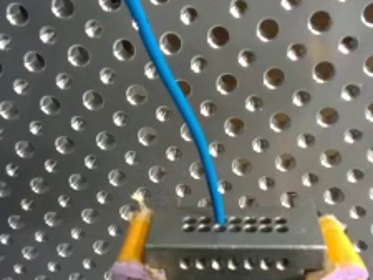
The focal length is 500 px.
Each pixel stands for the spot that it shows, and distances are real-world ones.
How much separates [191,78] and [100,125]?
0.159 feet

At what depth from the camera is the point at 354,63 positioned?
19.6 cm

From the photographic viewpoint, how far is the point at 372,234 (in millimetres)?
230

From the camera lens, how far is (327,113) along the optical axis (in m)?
0.211

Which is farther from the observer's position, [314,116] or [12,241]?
[12,241]

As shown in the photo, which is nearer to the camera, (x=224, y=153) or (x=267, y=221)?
(x=267, y=221)

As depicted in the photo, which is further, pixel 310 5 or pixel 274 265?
pixel 310 5

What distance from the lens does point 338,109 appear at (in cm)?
20.6

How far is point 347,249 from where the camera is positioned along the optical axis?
126 mm

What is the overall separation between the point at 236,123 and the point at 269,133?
0.015 m

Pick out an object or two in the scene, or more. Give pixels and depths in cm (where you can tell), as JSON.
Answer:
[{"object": "blue cable", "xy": [163, 68]}, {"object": "connector", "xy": [232, 255], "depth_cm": 12.1}]

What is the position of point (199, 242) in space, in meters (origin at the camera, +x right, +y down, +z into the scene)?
(0.003, 0.025, 0.122)

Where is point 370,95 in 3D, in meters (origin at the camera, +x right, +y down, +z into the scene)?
(0.075, -0.018, 0.200)

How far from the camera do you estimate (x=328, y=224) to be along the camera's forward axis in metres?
0.136

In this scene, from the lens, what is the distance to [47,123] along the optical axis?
234mm

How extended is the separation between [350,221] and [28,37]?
6.47 inches

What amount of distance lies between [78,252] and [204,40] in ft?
0.441

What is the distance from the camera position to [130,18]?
0.205m
